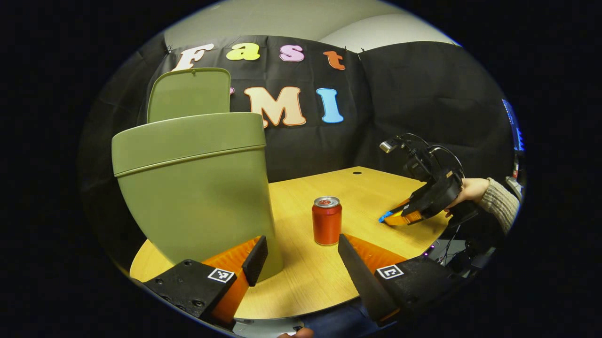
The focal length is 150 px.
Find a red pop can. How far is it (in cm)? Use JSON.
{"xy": [327, 220], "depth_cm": 25.4}
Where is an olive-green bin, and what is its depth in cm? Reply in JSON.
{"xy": [197, 188], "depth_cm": 11.9}
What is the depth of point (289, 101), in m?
0.756
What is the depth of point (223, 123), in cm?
12.4
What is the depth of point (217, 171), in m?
0.131
